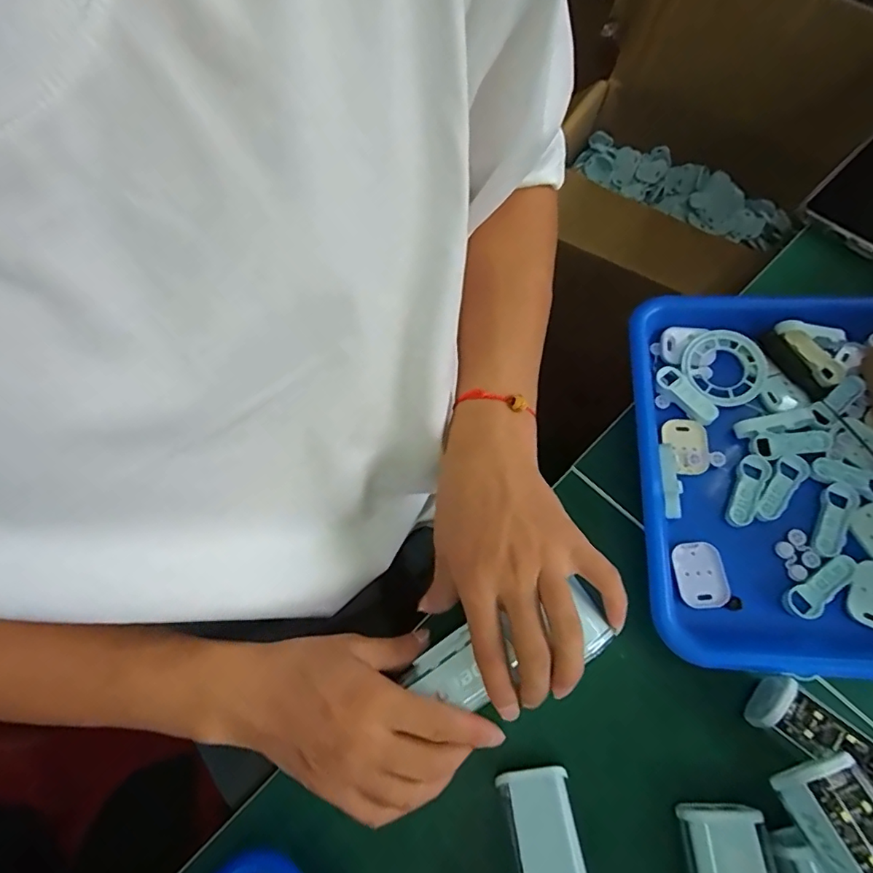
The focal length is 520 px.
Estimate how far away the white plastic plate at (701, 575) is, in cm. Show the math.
Endpoints: (692, 542), (710, 609)
True size ~ 4.4 cm
Size in the image = sqrt((710 - 692)**2 + (609 - 542)**2) = 69 px
Distance from the camera = focal length * true size / size in the image = 520 * 4.4 / 69 = 33.2 cm
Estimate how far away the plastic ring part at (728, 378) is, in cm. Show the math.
Endpoints: (680, 368), (768, 368)
True size ~ 6.4 cm
Size in the image = 768 - 680 = 88 px
Distance from the camera = focal length * true size / size in the image = 520 * 6.4 / 88 = 37.8 cm
